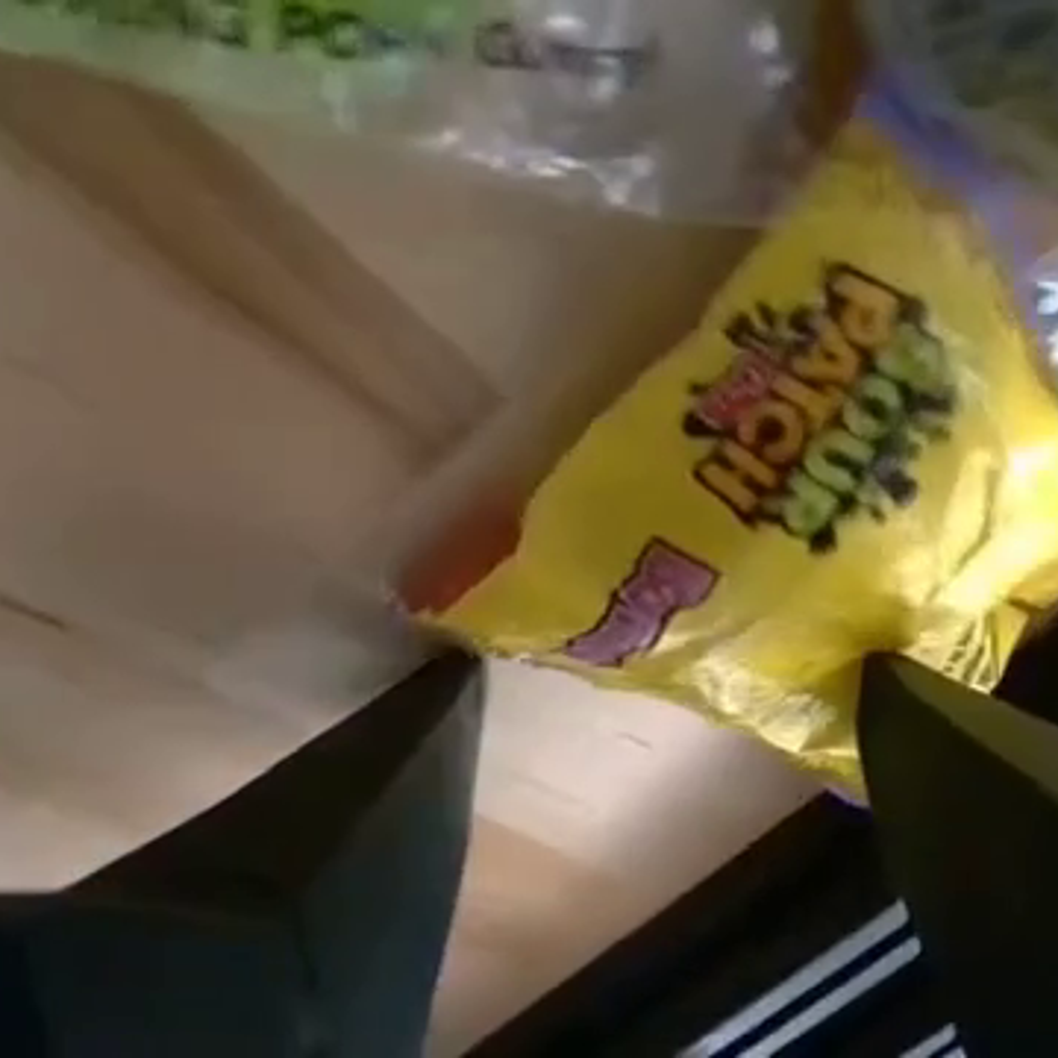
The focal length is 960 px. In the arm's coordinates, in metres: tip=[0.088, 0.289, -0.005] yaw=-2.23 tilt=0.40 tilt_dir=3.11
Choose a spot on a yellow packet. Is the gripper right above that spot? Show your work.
Yellow packet: pixel (803, 486)
Where the gripper would land: (677, 691)
Offset right in the picture ≈ 0.009 m
Offset up in the picture ≈ 0.031 m
Picture right, in the arm's axes = (cos(yaw), sin(yaw)) = (cos(-2.23), sin(-2.23)) = (-0.612, -0.790)
Picture up, in the arm's axes = (-sin(yaw), cos(yaw)) = (0.790, -0.612)
Move = offset right · picture right + offset up · picture up = 0.009 · (-0.612, -0.790) + 0.031 · (0.790, -0.612) = (0.019, -0.026) m
Goal = tip + move = (0.088, 0.289) + (0.019, -0.026) = (0.107, 0.263) m
Distance to move = √(0.019² + (-0.026)²) = 0.032 m
Lined up (within 0.02 m)? 0.032 ≥ 0.02, so no
